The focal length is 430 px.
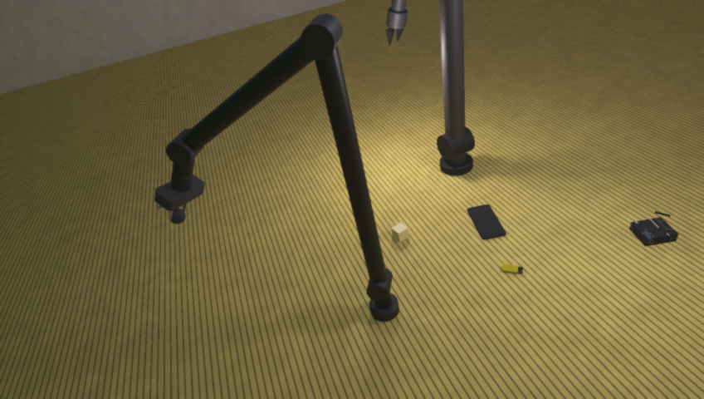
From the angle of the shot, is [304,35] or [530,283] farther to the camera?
[530,283]

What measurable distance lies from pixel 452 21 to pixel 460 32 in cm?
4.4

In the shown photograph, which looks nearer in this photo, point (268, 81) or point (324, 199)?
point (268, 81)

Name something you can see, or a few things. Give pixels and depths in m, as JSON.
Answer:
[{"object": "cube", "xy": [400, 232], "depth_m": 1.298}, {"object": "box", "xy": [653, 231], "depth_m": 1.141}, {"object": "phone", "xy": [486, 222], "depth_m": 1.310}, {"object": "plug", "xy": [512, 268], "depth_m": 1.147}]

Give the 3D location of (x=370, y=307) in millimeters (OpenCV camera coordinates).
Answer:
(48, 274, 1095)

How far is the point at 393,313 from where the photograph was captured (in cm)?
107.9

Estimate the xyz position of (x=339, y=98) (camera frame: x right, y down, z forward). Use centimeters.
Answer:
(-2.1, -17.7, 75.5)

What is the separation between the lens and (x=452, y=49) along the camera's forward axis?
129.7cm

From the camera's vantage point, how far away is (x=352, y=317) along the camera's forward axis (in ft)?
3.682

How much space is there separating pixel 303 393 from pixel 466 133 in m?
0.985

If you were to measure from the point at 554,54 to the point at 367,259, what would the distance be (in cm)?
186.6

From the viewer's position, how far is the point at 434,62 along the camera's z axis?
246.0 centimetres

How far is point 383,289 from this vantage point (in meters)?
1.023

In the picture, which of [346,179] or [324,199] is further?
[324,199]

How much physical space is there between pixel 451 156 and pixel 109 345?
1193 mm

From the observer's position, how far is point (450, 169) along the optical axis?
5.020 ft

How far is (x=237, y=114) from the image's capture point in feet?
2.710

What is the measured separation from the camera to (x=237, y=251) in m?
1.417
